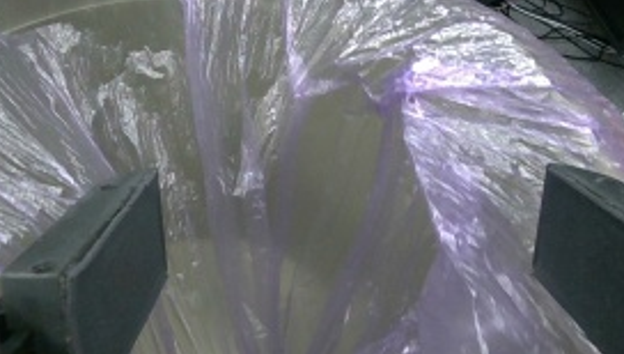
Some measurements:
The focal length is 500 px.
What's the z-distance of the surface at column 168, row 139 from the camera? Report lengths in centimetres. 20.1 cm.
Distance of the surface at column 609, row 224 relative to the surface at column 168, row 139? Report lengths in centimetres. 16.3 cm.
For this photo, is the surface at column 609, row 224 or the surface at column 134, row 159 closer to the camera? The surface at column 609, row 224.
Order the surface at column 551, row 44 and the surface at column 223, row 37 by distance to the camera: which is closest? The surface at column 223, row 37.
Is the gap between the camera and the surface at column 184, row 40 smaller than 10 cm? Return a boolean. False
How far into the scene is the surface at column 44, row 258, counting from the camera? Report lengths in centimetres. 6.4 cm.
Measure how far the surface at column 44, row 258 and the surface at column 551, row 44 are from each other. Report lengths in centimetres. 184.0 cm.
